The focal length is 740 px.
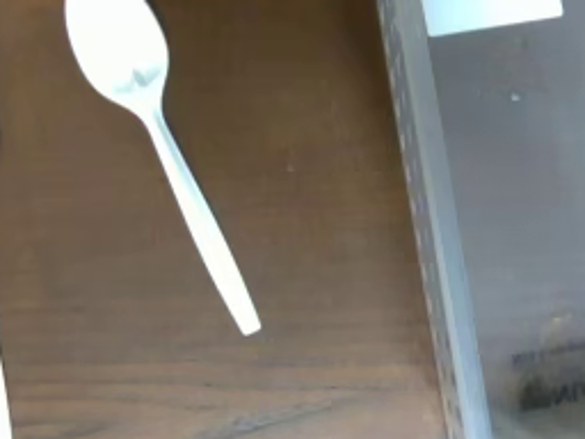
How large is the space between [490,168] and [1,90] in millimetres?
214

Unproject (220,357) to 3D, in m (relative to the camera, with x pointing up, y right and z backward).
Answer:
(-0.058, -0.031, -0.314)

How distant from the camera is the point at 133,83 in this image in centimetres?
31.3

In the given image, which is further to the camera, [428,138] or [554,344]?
[554,344]

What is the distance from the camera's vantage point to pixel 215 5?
324 millimetres

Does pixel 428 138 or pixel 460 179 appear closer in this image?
pixel 428 138

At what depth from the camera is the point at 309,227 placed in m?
0.32

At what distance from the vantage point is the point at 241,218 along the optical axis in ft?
1.04

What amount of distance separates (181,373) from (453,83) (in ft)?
0.56

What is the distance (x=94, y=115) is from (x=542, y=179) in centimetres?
19.5

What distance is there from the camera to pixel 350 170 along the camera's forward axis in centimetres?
32.2

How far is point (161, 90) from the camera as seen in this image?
0.32 meters

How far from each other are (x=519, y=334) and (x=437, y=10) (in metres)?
0.14

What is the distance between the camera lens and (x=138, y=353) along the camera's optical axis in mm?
312

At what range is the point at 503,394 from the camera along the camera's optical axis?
0.32 metres

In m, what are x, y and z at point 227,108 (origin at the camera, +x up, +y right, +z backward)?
(0.048, -0.028, -0.321)

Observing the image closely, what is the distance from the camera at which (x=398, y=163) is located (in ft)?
1.06

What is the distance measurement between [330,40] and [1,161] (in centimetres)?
15.2

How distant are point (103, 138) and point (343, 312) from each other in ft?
0.42

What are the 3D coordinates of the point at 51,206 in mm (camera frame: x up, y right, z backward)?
(5, -103, -315)
